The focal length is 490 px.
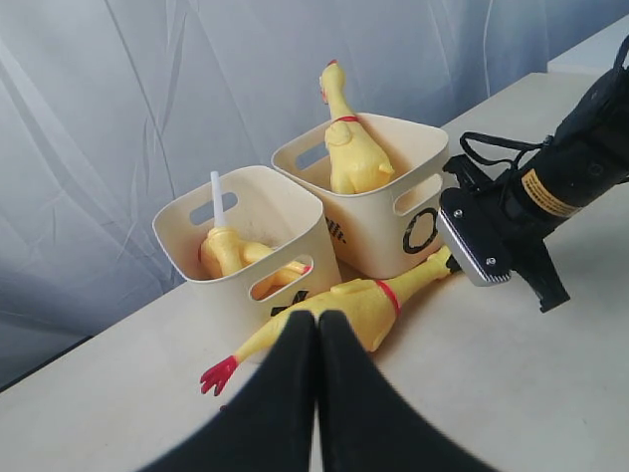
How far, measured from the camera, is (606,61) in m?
0.95

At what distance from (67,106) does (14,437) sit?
459mm

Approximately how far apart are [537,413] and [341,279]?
0.29 metres

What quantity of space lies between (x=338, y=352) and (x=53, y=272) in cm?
88.9

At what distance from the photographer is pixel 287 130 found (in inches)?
36.87

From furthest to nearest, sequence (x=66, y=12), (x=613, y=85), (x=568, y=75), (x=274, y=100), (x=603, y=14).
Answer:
1. (x=603, y=14)
2. (x=568, y=75)
3. (x=274, y=100)
4. (x=66, y=12)
5. (x=613, y=85)

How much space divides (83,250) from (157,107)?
0.28 meters

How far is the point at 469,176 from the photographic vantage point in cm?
45.5

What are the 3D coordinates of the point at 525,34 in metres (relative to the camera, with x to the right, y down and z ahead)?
(0.489, -0.466, 1.125)

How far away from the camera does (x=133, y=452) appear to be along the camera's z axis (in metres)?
0.55

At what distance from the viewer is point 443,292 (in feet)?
1.98

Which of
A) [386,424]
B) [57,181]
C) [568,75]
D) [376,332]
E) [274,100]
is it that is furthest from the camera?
[568,75]

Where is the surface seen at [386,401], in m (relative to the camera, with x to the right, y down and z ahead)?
(0.011, 0.026, 0.079)

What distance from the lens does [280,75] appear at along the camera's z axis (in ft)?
2.90

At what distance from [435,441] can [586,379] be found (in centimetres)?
46.9

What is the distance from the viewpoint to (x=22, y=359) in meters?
1.00

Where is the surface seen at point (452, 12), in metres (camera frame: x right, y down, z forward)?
(0.283, -0.459, 0.996)

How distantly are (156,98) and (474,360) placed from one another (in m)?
0.62

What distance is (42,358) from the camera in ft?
3.35

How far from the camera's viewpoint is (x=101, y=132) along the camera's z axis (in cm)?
77.3

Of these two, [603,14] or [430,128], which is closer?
[430,128]

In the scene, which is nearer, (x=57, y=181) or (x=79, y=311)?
(x=57, y=181)

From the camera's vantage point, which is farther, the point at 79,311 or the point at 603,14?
the point at 603,14
